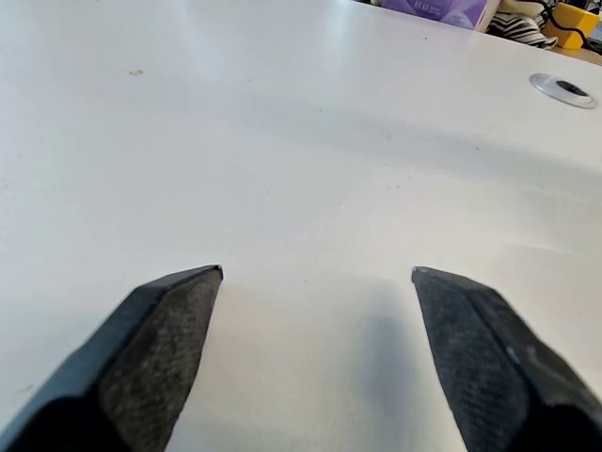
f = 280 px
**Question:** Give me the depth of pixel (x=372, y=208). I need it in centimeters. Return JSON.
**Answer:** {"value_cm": 14.0}

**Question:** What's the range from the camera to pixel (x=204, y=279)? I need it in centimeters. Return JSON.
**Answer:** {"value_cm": 8.2}

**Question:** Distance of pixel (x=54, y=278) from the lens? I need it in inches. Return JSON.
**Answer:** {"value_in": 3.9}

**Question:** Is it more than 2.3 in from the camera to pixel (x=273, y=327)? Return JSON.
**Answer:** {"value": true}

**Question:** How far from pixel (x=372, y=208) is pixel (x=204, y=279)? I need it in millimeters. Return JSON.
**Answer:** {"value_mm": 89}

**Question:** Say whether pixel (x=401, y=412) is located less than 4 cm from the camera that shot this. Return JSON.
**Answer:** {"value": false}

